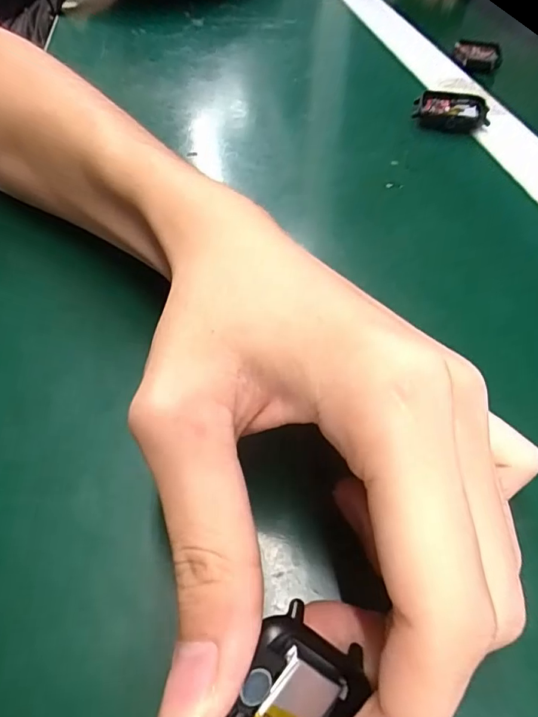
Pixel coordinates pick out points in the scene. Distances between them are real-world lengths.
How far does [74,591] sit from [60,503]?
0.093 ft

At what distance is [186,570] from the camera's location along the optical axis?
0.330 ft

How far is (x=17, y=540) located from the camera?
140 mm

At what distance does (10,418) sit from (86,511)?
50mm

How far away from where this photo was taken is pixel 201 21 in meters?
0.44

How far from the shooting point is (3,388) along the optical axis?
0.18 meters

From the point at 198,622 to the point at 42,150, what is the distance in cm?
20.0

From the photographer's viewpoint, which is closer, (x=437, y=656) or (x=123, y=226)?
(x=437, y=656)

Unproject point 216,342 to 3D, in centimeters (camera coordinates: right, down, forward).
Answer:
(-1.4, -0.4, 11.7)

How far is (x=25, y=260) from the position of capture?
0.749ft

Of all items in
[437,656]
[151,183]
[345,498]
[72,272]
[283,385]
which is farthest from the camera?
[72,272]

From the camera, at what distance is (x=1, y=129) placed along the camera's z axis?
21.5cm

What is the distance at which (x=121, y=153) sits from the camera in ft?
0.58

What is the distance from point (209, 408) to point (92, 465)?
2.67 inches

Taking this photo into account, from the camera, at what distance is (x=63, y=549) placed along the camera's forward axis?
0.14 m

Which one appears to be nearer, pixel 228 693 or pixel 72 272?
pixel 228 693

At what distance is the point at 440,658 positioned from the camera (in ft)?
0.27

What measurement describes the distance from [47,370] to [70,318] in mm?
28

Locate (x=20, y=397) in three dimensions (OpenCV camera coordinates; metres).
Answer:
(-0.094, 0.015, 0.173)

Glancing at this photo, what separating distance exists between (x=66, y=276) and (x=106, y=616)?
0.494 ft

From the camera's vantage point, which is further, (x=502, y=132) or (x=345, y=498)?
(x=502, y=132)

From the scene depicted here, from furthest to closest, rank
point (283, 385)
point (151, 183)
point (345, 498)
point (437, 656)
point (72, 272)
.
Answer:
point (72, 272) → point (151, 183) → point (345, 498) → point (283, 385) → point (437, 656)

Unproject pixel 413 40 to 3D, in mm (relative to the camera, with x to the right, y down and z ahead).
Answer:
(185, -405, 586)
